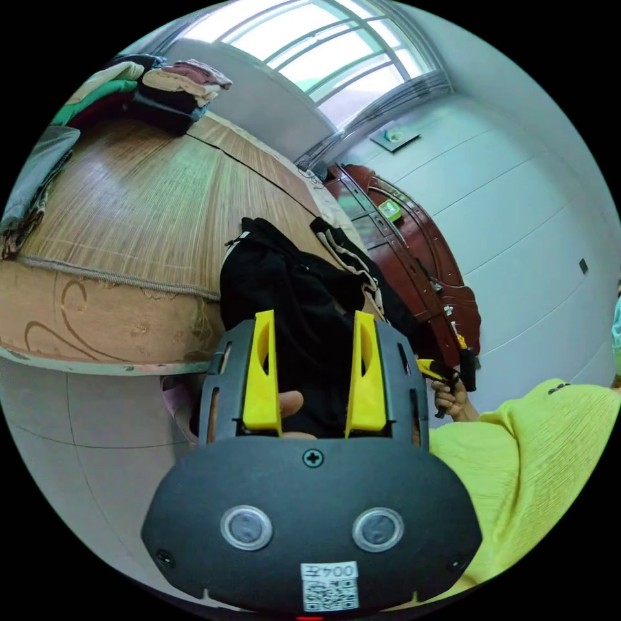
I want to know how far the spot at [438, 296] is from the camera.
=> 111.6 cm
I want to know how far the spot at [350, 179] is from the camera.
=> 167.0 cm
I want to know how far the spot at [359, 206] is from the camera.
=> 149.6 cm
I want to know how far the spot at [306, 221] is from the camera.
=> 81.2 cm
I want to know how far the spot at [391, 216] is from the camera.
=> 137.9 cm
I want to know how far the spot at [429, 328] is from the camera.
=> 101.6 cm
